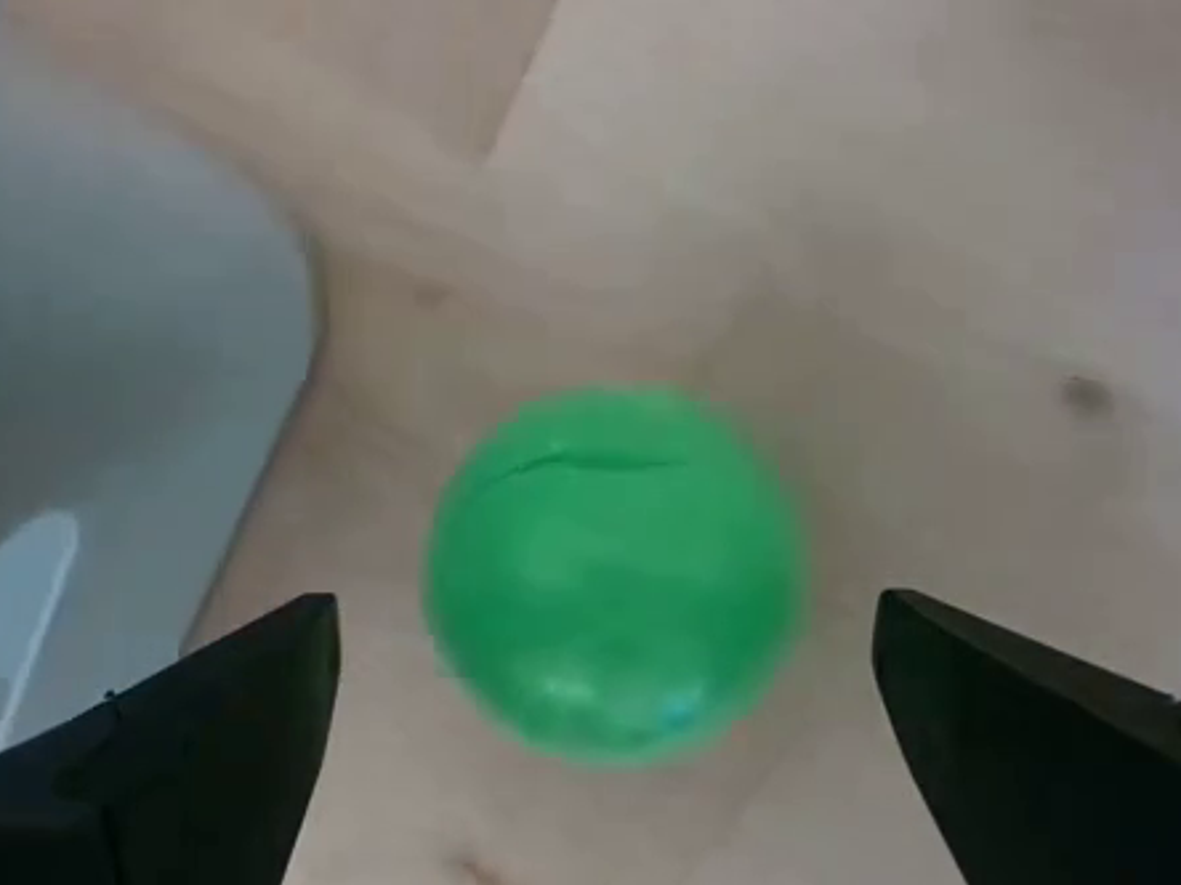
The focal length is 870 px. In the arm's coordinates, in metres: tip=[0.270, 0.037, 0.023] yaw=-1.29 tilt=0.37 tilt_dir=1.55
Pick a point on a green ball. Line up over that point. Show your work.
Green ball: pixel (615, 540)
Going straight down, the gripper lands at: (606, 627)
Gap right in the picture ≈ 0.003 m
Gap up in the picture ≈ 0.013 m
Picture right, in the arm's axes = (cos(yaw), sin(yaw)) = (cos(-1.29), sin(-1.29)) = (0.277, -0.961)
Picture up, in the arm's axes = (-sin(yaw), cos(yaw)) = (0.961, 0.277)
Move = gap right · picture right + gap up · picture up = 0.003 · (0.277, -0.961) + 0.013 · (0.961, 0.277) = (0.013, 0.001) m
Target = tip + move = (0.270, 0.037) + (0.013, 0.001) = (0.283, 0.038) m
Length of the move = √(0.013² + 0.001²) = 0.013 m
Lined up before the move (within 0.02 m)? 0.013 < 0.02, so yes
